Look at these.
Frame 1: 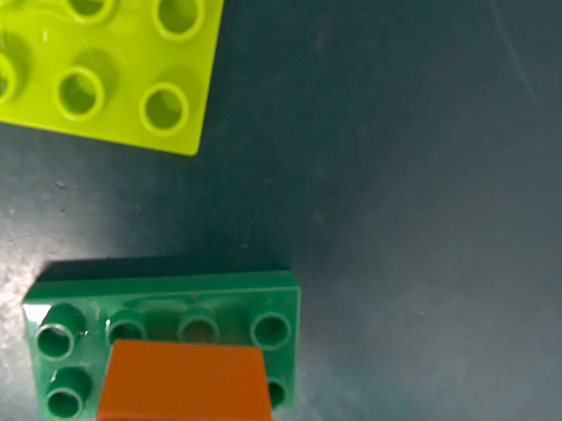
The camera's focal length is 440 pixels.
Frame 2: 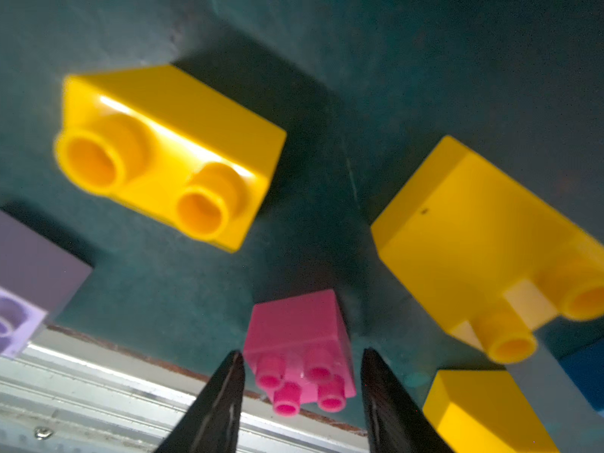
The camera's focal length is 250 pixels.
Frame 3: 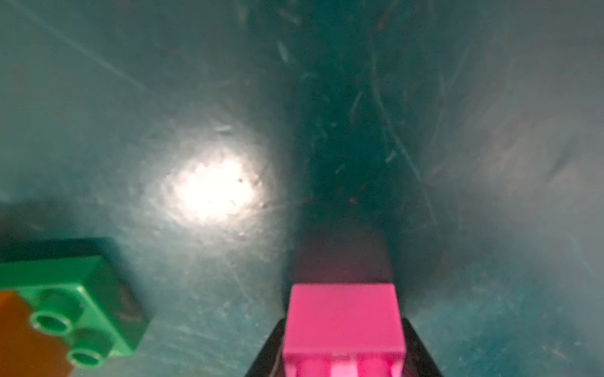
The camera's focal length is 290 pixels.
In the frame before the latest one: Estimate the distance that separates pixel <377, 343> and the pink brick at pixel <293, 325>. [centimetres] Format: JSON {"value_cm": 4.6}
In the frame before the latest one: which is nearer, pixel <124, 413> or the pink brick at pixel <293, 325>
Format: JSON {"value": "pink brick at pixel <293, 325>"}
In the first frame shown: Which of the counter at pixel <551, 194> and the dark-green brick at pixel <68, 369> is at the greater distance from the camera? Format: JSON {"value": "counter"}
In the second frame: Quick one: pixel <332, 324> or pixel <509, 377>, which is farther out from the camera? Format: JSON {"value": "pixel <509, 377>"}
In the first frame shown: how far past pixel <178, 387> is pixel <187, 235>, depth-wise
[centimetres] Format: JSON {"value_cm": 2.5}
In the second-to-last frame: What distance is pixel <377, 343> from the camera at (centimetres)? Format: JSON {"value_cm": 11.0}
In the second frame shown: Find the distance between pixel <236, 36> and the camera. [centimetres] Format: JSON {"value_cm": 5.6}
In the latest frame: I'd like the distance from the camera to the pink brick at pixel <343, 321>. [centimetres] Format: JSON {"value_cm": 7.9}
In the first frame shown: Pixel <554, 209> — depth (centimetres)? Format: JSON {"value_cm": 12.5}
